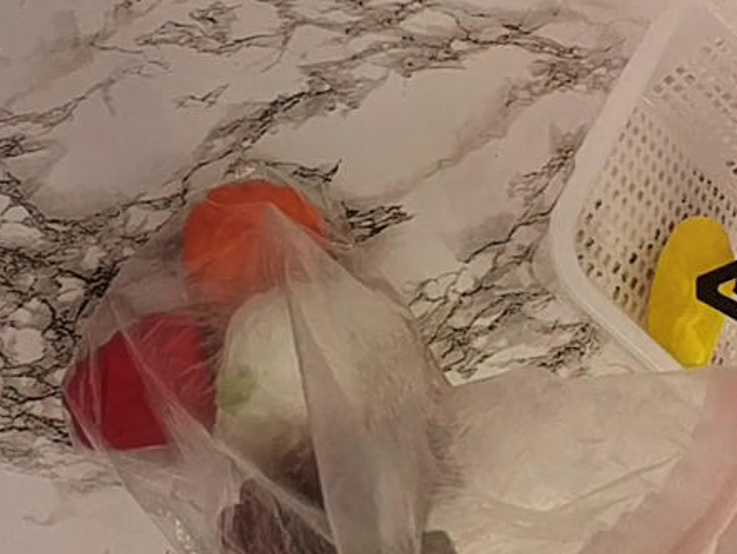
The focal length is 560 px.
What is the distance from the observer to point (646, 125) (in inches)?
16.11

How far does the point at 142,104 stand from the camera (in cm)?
33.2

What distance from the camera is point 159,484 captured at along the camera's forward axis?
0.292 meters

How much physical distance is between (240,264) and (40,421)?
16.8cm

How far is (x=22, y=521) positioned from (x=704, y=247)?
1.619 feet

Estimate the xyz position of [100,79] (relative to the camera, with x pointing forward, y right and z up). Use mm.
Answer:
(328, -178, 128)

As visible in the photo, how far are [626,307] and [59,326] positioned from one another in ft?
1.256

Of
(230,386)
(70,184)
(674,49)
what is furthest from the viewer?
(674,49)

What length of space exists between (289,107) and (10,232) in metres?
0.197

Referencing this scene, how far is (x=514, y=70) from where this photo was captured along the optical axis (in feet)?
1.287

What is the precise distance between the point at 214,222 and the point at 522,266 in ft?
0.678

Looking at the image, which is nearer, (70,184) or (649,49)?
(649,49)

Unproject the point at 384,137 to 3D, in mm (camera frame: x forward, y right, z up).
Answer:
(364, 10, 92)

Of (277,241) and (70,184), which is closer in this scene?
(277,241)

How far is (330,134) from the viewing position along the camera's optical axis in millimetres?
356

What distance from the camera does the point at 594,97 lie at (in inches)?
15.98

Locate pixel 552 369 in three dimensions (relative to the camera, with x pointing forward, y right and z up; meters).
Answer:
(0.368, 0.126, -0.064)

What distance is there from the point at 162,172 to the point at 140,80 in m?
0.067

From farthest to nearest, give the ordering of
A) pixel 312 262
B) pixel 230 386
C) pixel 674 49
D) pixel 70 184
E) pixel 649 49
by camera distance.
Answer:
pixel 674 49 > pixel 70 184 > pixel 649 49 > pixel 312 262 > pixel 230 386

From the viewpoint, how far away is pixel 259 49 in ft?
1.159

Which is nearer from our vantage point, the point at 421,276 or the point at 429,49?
the point at 421,276

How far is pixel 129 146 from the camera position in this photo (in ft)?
1.075

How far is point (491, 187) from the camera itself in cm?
37.5
